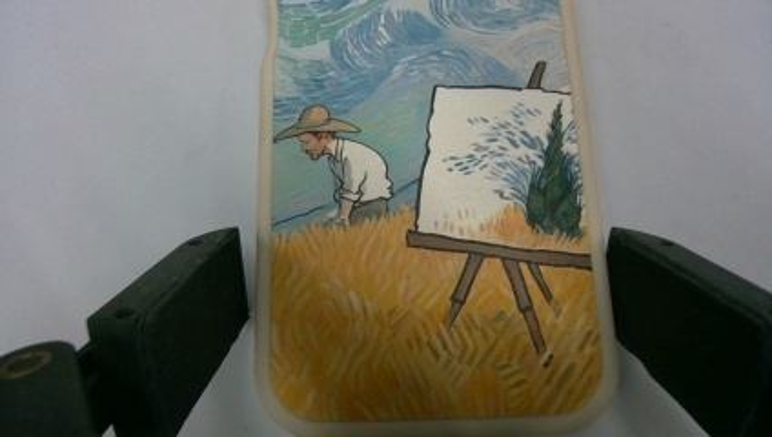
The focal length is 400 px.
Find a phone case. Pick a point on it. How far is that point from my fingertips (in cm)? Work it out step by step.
Where the fingertips would meet: at (416, 241), depth ~ 11.2 cm
Phone case: at (436, 325), depth ~ 8.8 cm
Ahead = object depth - fingertip depth = 8.8 - 11.2 = -2.4 cm
Right of the fingertips ~ 0.3 cm
Down from the fingertips ~ 1.7 cm
Total distance = sqrt(ahead**2 + right**2 + down**2) = sqrt((-2.4)**2 + 0.3**2 + 1.7**2) = 3.0 cm
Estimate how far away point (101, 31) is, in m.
0.120
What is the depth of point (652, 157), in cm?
10.6
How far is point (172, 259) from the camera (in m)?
0.071
